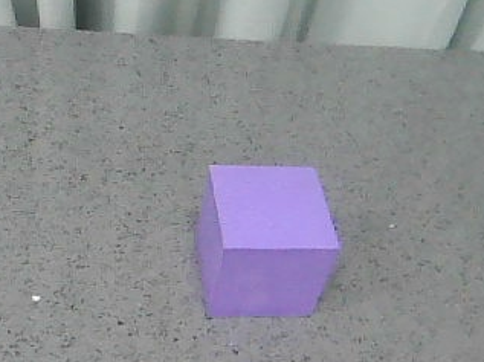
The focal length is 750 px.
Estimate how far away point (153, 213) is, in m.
0.463
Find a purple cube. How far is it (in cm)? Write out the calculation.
Position in the image: (266, 234)
Endpoints: (268, 167), (268, 315)
Size in the image = 315 − 167 = 148 px
Actual size ≈ 8.2 cm
Distance = focal length × actual size / size in the image = 750 × 8.2 / 148 = 41.6 cm
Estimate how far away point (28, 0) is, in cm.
57.4
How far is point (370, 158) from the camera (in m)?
0.522
